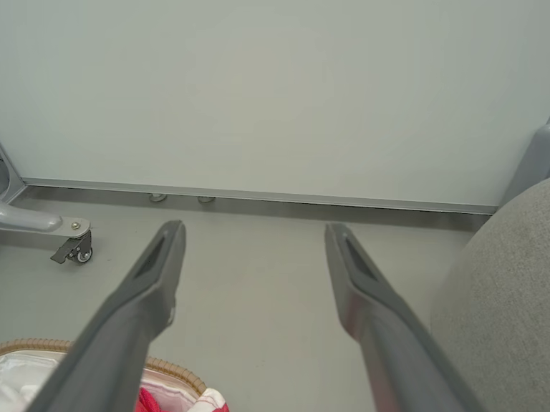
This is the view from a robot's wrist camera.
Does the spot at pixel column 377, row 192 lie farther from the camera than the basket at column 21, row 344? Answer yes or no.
yes
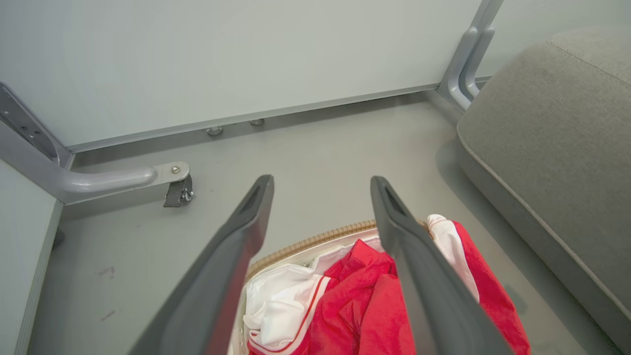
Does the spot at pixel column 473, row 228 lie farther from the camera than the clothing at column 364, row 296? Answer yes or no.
yes
